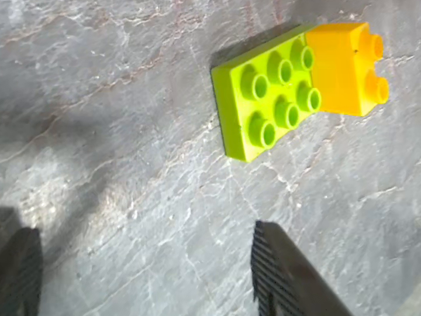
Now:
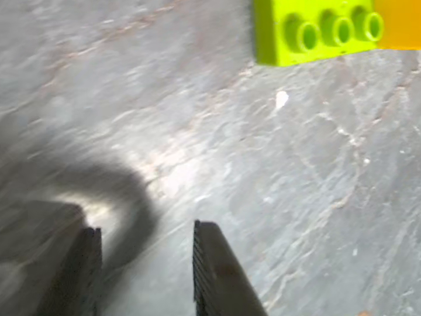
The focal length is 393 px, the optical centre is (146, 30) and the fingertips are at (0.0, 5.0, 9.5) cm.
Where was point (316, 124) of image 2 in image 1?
[261, 173]
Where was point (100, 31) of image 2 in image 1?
[89, 86]
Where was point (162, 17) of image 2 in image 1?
[142, 74]
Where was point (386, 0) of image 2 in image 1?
[321, 68]
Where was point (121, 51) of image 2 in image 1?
[106, 105]
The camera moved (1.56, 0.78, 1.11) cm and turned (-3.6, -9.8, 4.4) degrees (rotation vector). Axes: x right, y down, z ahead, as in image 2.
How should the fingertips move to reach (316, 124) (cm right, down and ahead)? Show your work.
Same point in image 1: (261, 173)
Lens distortion: small
With the camera's turn undone = (261, 173) rotated by (3.6, 9.8, -4.4) degrees = (346, 142)
Parallax in x = 346 - 316 = 30 px
Pixels from centre = 346 - 146 = 200 px
Depth = (focal length * move right - pixels from centre * move ahead) / parallax = (393 * 1.56 - 200 * 1.11) / 30 = (613.08 - 222) / 30 = 391.08 / 30 = 13.0 cm
Right of the camera ~ 5.6 cm
Down from the camera ~ 2.9 cm
Offset = (right, down, depth) - fingertips = (5.6, 2.9, 13.0) - (0.0, 5.0, 9.5) = (5.6, -2.1, 3.5) cm
Between the fingers? no
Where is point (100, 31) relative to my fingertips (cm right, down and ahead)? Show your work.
Same point in image 1: (89, 86)
Lens distortion: small
With the camera's turn undone = (89, 86) rotated by (3.6, 9.8, -4.4) degrees = (160, 62)
Parallax in x = 160 - 100 = 60 px
Pixels from centre = 160 - 146 = 14 px
Depth = (focal length * move right - pixels from centre * move ahead) / parallax = (393 * 1.56 - 14 * 1.11) / 60 = (613.08 - 15.54) / 60 = 597.54 / 60 = 10.0 cm
Right of the camera = (x - centre x) * depth / focal length = (100 - 146) * 10.0 / 393 = -1.2 cm
Down from the camera = (y - centre y) * depth / focal length = (31 - 30) * 10.0 / 393 = 0.0 cm
Offset = (right, down, depth) - fingertips = (-1.2, 0.0, 10.0) - (0.0, 5.0, 9.5) = (-1.2, -5.0, 0.5) cm
Between the fingers? no
